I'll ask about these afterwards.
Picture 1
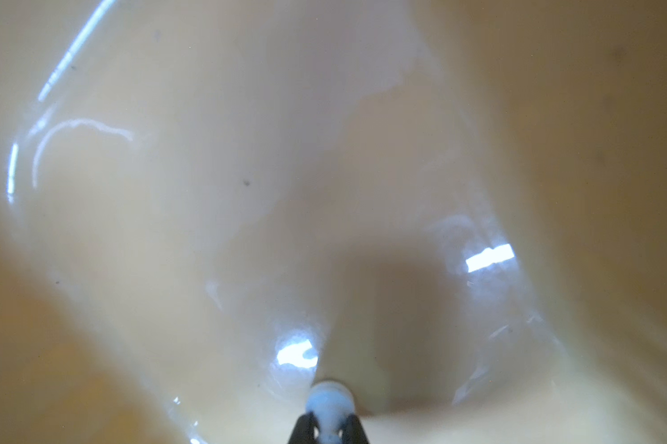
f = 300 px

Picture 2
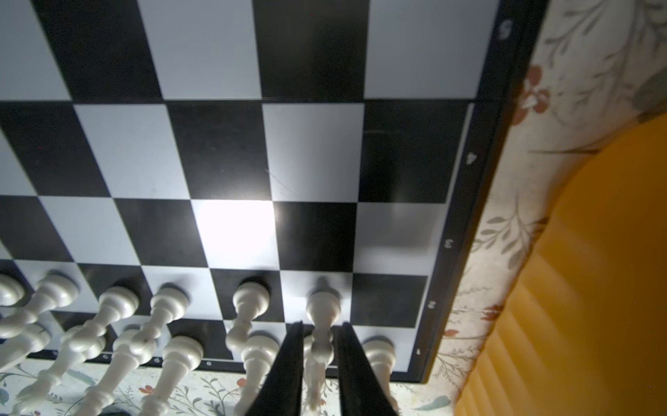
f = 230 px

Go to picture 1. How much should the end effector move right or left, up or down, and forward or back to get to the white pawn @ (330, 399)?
1 mm to the right; 10 mm up; 3 mm forward
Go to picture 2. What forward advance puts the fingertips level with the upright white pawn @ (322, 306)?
10 mm
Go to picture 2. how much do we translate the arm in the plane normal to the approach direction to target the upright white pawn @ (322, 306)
1 mm to the right; 4 mm up
